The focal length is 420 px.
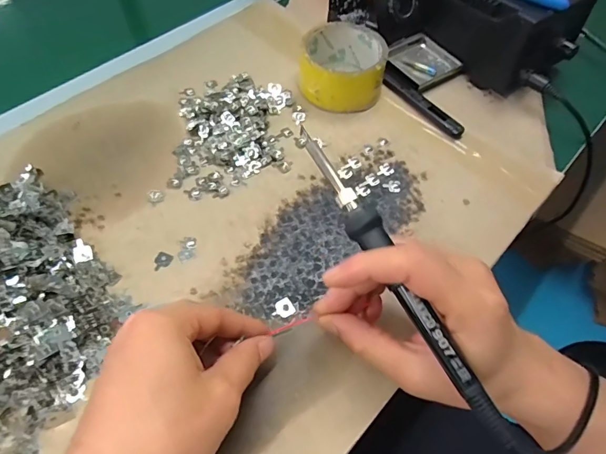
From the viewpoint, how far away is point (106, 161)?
0.387 metres

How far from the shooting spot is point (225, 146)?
39.6 centimetres

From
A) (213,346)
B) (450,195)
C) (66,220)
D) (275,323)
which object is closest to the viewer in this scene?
(213,346)

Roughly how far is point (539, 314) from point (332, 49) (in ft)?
3.674

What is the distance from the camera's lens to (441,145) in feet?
1.366

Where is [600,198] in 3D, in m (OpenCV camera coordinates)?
(0.788, -0.076, 1.114)

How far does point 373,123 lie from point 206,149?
17.0 centimetres

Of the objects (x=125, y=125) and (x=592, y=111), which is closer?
(x=125, y=125)

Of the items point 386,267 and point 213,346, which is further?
point 213,346

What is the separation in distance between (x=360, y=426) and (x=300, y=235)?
0.154m

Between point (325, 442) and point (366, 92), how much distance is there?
31.2 centimetres

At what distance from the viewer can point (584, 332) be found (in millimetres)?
1191

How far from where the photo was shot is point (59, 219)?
1.144ft

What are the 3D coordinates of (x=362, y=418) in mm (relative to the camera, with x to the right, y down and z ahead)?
(39, 126, 276)

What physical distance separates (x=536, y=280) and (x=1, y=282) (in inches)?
51.06

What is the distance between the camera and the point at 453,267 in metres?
0.225

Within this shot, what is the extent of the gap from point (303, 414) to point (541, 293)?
1182mm

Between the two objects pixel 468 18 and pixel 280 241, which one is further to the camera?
pixel 468 18

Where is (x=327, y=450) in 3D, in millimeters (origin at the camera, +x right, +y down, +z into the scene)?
(15, 141, 265)

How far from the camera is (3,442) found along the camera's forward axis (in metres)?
0.265

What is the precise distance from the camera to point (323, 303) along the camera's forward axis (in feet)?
0.870

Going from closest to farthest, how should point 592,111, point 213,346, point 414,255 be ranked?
point 414,255, point 213,346, point 592,111

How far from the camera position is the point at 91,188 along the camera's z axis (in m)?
0.370
